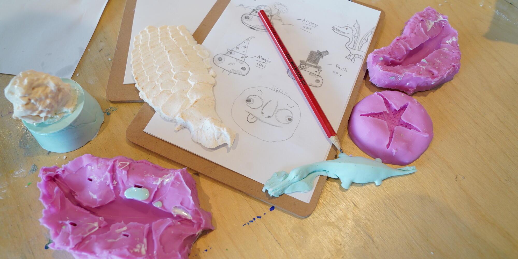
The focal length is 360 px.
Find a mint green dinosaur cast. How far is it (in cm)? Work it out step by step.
Position in the image: (333, 171)
Edges: (264, 184), (415, 166)
Span in pixels = sqrt((415 - 264)^2 + (184 - 166)^2) = 152 px
True span ≈ 15.6 cm
Depth = focal length * true span / span in pixels = 360 * 15.6 / 152 = 36.9 cm
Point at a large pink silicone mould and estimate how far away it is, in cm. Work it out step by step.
Position in the image: (417, 55)
Edges: (374, 83), (455, 30)
Span in pixels = sqrt((455 - 374)^2 + (83 - 30)^2) = 97 px
True span ≈ 11.4 cm
Depth = focal length * true span / span in pixels = 360 * 11.4 / 97 = 42.3 cm
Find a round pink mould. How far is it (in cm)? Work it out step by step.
Position in the image: (391, 127)
Edges: (350, 113), (430, 140)
Span in pixels = sqrt((430 - 350)^2 + (140 - 113)^2) = 84 px
True span ≈ 9.1 cm
Depth = focal length * true span / span in pixels = 360 * 9.1 / 84 = 39.0 cm
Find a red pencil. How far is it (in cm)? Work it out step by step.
Position in the image: (300, 81)
Edges: (260, 11), (342, 151)
Span in pixels = sqrt((342 - 260)^2 + (151 - 11)^2) = 162 px
True span ≈ 18.7 cm
Depth = focal length * true span / span in pixels = 360 * 18.7 / 162 = 41.6 cm
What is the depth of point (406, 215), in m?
0.371
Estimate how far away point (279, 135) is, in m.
0.398
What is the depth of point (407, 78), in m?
0.408
